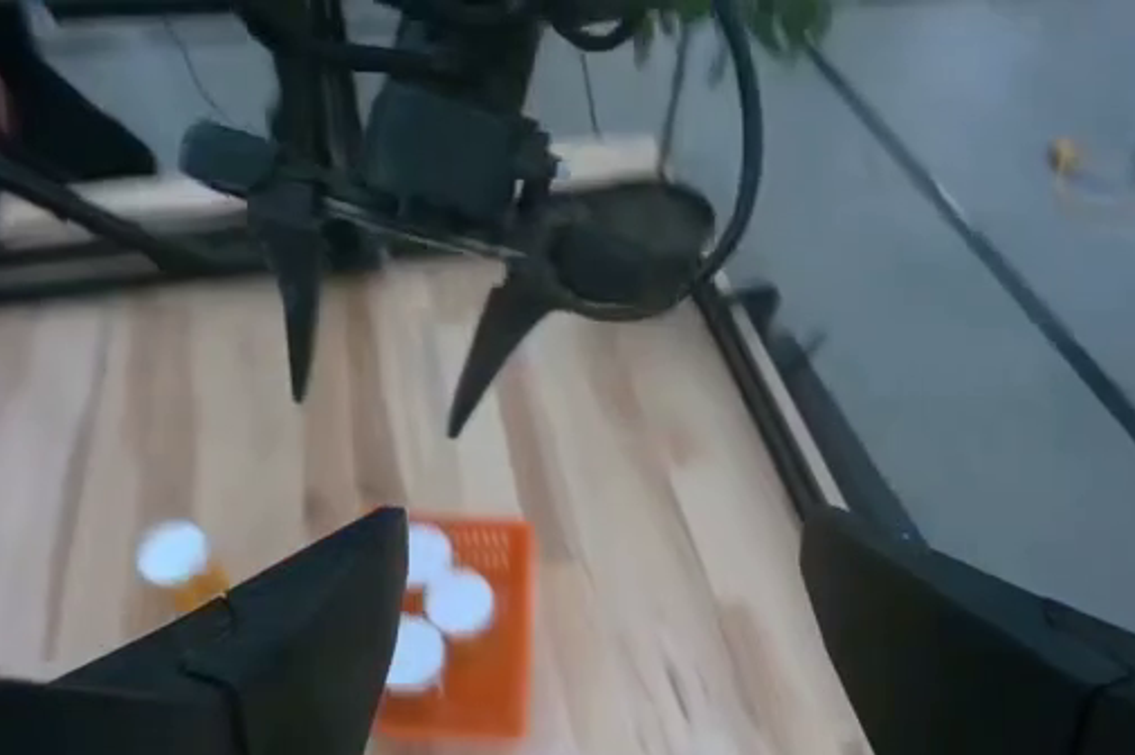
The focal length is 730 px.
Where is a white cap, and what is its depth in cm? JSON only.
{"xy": [416, 661], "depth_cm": 45.8}
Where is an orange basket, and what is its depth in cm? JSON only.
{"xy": [473, 706], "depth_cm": 50.5}
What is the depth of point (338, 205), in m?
0.284
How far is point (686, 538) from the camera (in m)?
0.594
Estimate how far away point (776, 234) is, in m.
2.210
